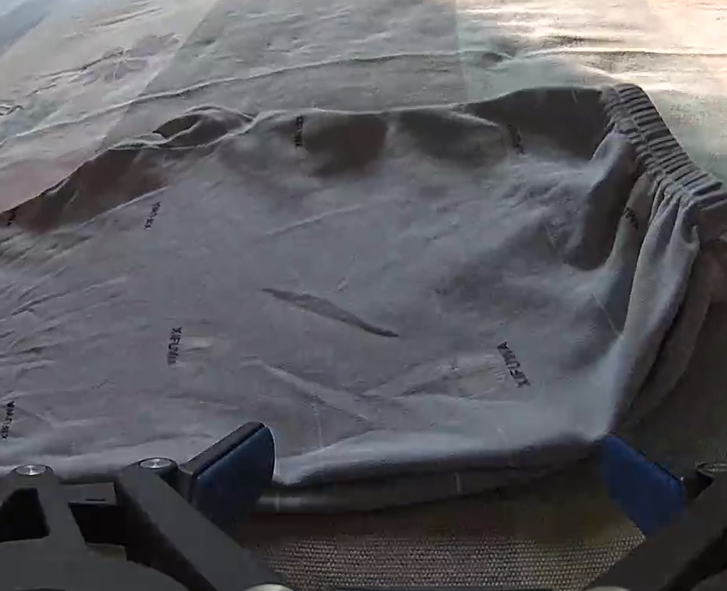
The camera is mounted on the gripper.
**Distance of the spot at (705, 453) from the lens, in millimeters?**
about 150 millimeters

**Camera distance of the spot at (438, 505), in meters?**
about 0.16 meters

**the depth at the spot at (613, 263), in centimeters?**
about 20 centimeters

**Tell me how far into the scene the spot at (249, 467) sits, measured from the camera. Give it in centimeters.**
about 12 centimeters

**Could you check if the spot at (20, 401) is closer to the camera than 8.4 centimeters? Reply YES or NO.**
NO

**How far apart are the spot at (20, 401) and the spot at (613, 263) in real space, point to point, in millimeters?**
about 243 millimeters

